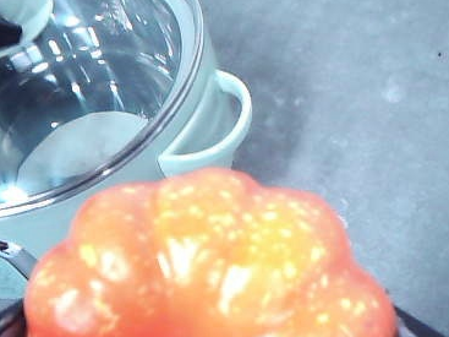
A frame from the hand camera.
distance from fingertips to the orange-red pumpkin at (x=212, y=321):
4.0 centimetres.
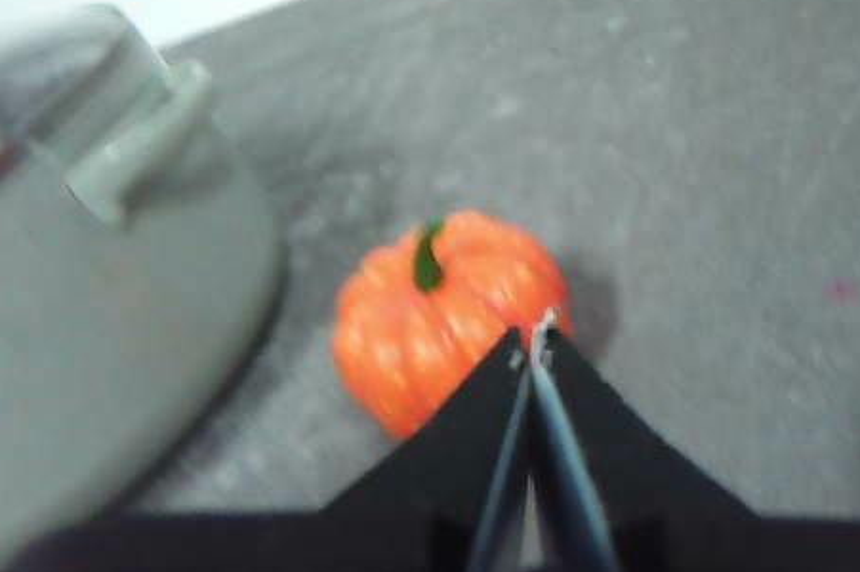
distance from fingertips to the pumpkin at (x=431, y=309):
15.2 centimetres.
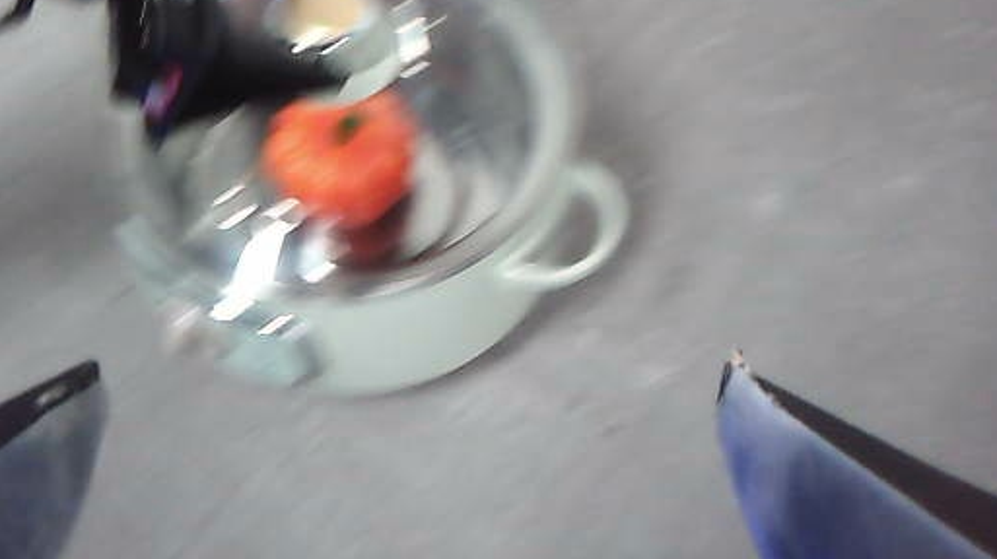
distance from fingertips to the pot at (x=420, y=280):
25.0 centimetres.
